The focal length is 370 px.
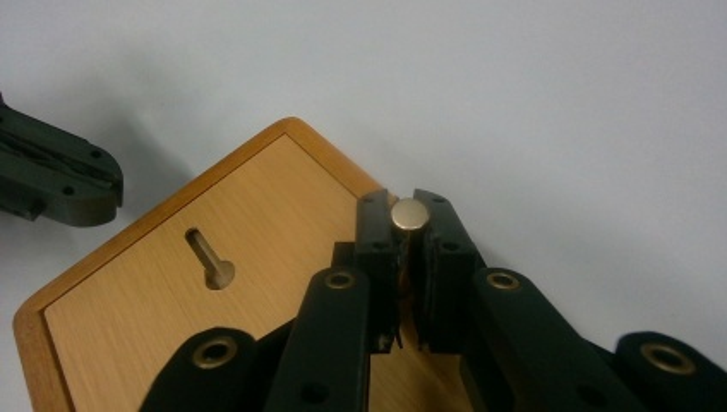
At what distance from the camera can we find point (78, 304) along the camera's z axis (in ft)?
0.390

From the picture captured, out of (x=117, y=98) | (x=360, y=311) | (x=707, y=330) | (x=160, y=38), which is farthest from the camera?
(x=160, y=38)

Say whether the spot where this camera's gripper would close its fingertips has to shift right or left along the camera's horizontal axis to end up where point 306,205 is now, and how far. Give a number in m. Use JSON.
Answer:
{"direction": "left", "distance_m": 0.028}

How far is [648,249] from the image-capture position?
0.122 metres

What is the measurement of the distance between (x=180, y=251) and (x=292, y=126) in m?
0.061

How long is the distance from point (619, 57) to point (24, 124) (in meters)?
0.237

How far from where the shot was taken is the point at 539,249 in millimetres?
128

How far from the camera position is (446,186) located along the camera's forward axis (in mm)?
146

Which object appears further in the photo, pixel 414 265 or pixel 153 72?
pixel 153 72

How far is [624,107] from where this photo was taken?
0.506ft

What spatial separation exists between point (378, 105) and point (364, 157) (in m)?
0.031

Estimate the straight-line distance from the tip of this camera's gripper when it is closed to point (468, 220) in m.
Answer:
0.039

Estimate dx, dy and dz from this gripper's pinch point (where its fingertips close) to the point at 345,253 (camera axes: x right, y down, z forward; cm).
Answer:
(-1.3, 0.2, -2.7)

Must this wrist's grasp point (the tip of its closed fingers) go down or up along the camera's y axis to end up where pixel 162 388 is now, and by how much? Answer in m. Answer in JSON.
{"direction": "down", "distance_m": 0.017}

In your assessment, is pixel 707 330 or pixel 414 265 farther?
pixel 707 330

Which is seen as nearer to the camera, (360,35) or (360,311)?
(360,311)

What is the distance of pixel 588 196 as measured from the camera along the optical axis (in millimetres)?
135

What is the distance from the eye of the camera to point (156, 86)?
0.207 meters

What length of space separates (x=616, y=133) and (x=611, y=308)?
7.4 centimetres

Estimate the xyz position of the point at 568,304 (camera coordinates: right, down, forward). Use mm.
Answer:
(65, 31, 117)

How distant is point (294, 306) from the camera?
10.6cm

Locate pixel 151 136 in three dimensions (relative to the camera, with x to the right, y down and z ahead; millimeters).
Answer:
(-106, -35, 186)

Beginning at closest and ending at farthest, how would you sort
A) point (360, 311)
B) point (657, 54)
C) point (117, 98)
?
point (360, 311) → point (657, 54) → point (117, 98)

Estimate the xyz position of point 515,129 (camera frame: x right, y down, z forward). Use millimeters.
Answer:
(65, -33, 156)

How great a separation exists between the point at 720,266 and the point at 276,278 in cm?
13.9

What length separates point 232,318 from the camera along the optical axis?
0.110 m

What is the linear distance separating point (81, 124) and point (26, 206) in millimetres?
104
